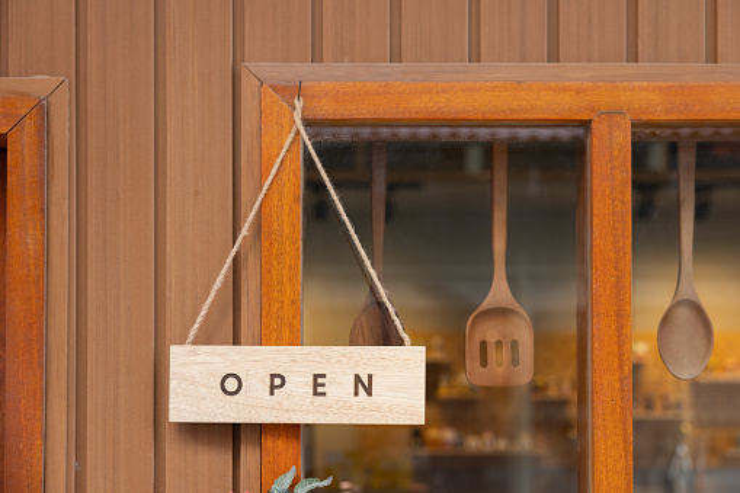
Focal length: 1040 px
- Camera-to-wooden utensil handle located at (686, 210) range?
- about 113.2 centimetres
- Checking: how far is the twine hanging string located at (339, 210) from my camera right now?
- about 111.3 centimetres
